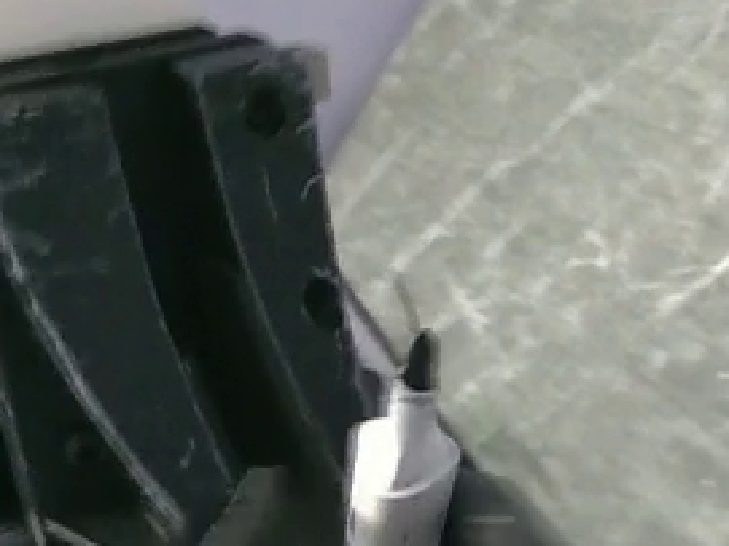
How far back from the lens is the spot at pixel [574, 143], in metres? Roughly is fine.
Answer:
0.54 m
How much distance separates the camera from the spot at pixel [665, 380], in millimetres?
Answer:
447 mm
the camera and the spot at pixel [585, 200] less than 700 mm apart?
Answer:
yes
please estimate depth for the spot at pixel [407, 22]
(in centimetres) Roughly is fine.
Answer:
70 cm
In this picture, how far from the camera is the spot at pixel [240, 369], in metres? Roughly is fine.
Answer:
0.18 m
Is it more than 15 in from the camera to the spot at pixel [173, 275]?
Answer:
no
